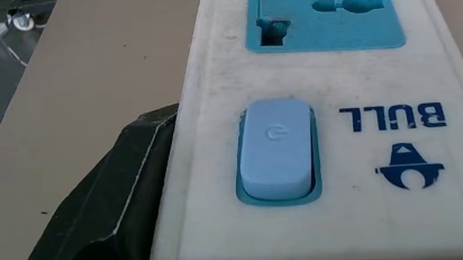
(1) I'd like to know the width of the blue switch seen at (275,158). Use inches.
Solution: 0.4 in
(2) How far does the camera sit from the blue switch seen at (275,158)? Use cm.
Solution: It's roughly 6.5 cm from the lens.
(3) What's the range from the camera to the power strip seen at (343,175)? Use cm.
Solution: About 6.7 cm from the camera.
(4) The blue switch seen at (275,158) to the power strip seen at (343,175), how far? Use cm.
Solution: About 1.1 cm, straight-line.
